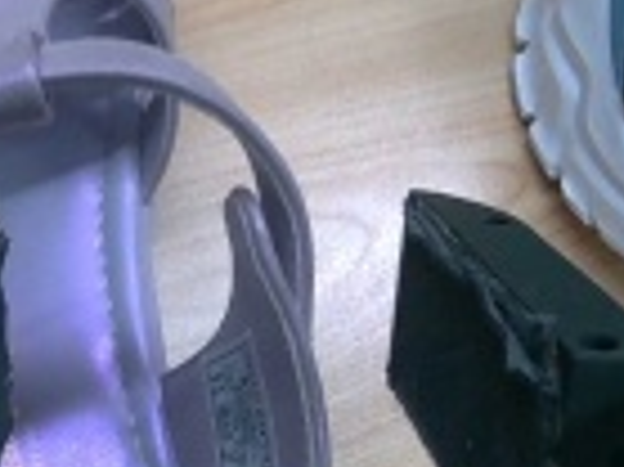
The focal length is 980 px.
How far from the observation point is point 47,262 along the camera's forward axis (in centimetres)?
15.4

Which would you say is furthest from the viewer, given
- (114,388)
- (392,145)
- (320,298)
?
(392,145)

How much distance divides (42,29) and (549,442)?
0.327ft

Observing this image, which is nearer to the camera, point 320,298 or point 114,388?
point 114,388

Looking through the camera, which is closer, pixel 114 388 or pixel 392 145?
pixel 114 388

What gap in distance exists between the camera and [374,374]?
0.180 m

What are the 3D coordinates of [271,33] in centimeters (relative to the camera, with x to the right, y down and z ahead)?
(-0.9, -4.2, 21.1)

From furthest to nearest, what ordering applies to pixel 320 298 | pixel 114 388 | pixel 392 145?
pixel 392 145 > pixel 320 298 > pixel 114 388

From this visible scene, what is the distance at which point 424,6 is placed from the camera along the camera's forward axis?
0.739 feet

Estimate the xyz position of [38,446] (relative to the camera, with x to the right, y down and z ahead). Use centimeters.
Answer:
(-4.2, 3.3, 14.3)

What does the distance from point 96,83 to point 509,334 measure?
0.065 metres

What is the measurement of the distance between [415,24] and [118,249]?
0.095 metres

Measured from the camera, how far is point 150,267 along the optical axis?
6.49 inches

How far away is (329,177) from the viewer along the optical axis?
198 millimetres

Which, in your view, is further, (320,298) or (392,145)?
(392,145)

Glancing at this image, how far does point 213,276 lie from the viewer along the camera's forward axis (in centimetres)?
18.2

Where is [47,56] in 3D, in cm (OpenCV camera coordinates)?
(-3.5, -2.3, 12.6)

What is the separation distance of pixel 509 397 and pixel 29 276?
0.089m

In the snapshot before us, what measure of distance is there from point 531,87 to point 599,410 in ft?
0.463

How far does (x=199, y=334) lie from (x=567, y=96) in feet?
0.285

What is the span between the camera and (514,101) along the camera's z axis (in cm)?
21.8

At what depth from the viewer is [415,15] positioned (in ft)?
0.732

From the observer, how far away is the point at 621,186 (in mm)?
189
